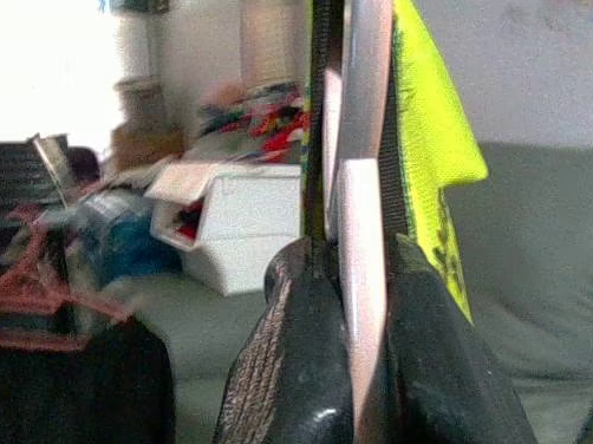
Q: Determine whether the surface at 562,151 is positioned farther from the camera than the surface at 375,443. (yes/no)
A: Yes
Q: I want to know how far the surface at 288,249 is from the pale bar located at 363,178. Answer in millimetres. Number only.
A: 20
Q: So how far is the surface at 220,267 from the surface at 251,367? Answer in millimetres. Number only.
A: 969
